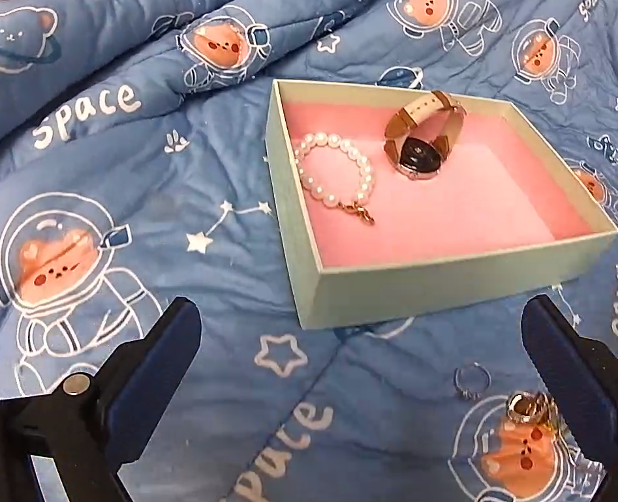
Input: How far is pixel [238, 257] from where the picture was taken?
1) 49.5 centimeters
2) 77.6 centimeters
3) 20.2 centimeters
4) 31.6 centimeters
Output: 3
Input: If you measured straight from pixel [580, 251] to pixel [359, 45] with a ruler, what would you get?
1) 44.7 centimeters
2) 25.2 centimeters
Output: 2
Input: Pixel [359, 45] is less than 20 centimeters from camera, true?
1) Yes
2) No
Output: 2
